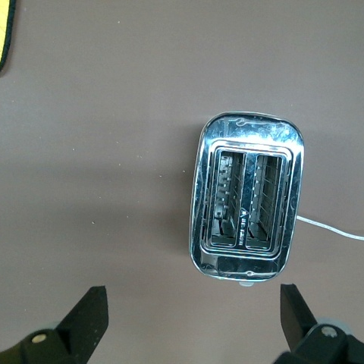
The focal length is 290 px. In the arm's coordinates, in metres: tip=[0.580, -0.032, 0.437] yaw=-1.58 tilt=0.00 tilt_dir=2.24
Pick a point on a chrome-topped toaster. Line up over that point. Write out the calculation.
Chrome-topped toaster: at (245, 201)
Going straight down, the gripper lands at: (204, 203)
Error right in the picture ≈ 0.058 m
Error up in the picture ≈ 0.001 m
Picture right, in the arm's axes = (cos(yaw), sin(yaw)) = (cos(-1.58), sin(-1.58)) = (-0.009, -1.000)
Picture up, in the arm's axes = (-sin(yaw), cos(yaw)) = (1.000, -0.009)
Move = error right * picture right + error up * picture up = 0.058 * (-0.009, -1.000) + 0.001 * (1.000, -0.009) = (0.000, -0.058) m
Goal = tip + move = (0.580, -0.032) + (0.000, -0.058) = (0.580, -0.090) m
Length of the move = sqrt(0.000^2 + (-0.058)^2) = 0.058 m
Lined up before the move (within 0.02 m)? 0.058 >= 0.02, so no
